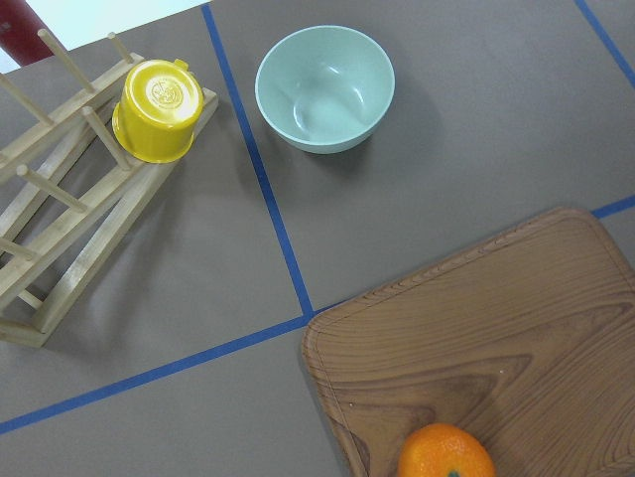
- deeper of the spot at (327, 262) and the yellow cup @ (160, 109): The spot at (327, 262)
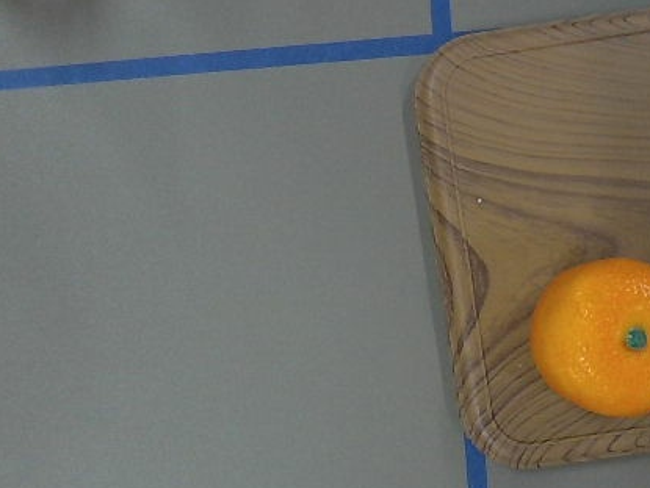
- deeper of the orange @ (619, 338) and the spot at (464, 369): The spot at (464, 369)
